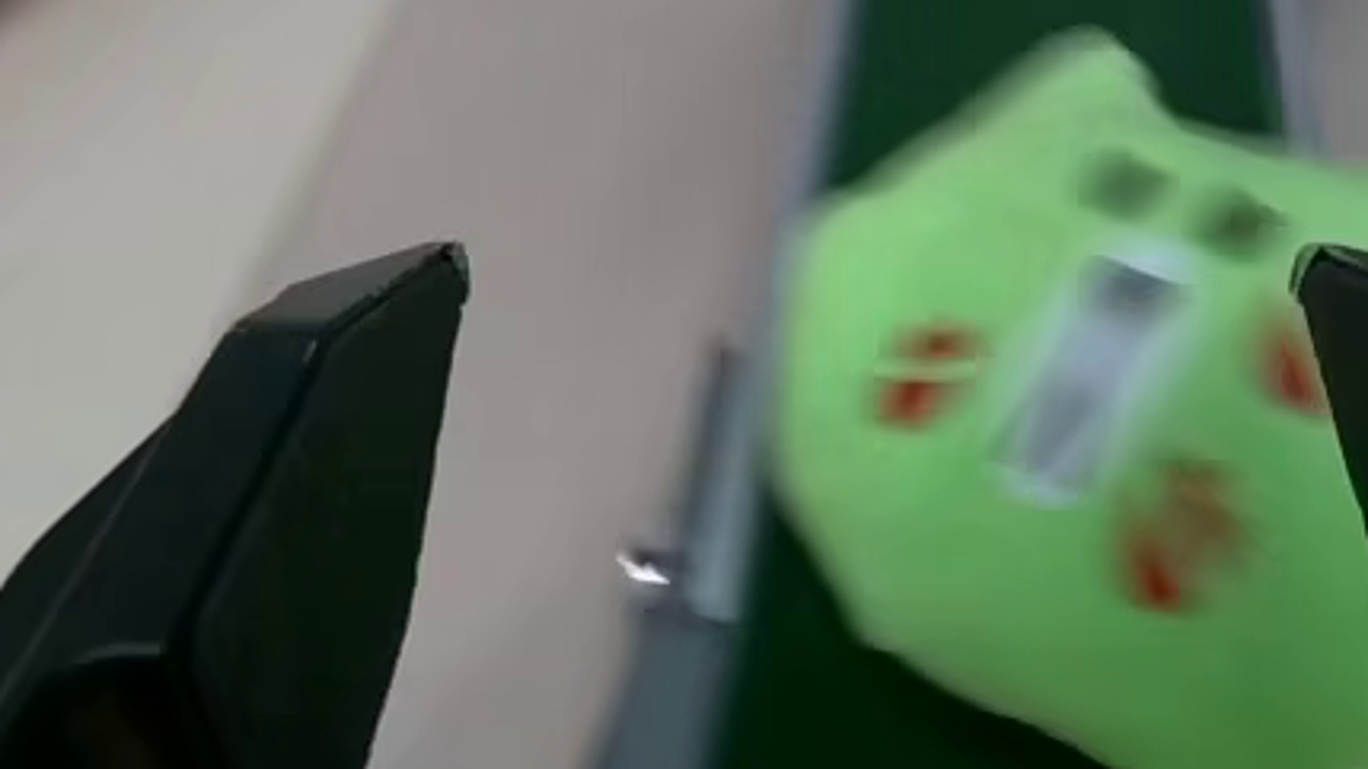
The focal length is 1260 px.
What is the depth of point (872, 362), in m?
0.162
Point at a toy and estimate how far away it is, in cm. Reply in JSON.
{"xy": [1140, 492], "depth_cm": 13.6}
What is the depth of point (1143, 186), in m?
0.156
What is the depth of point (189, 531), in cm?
6.3
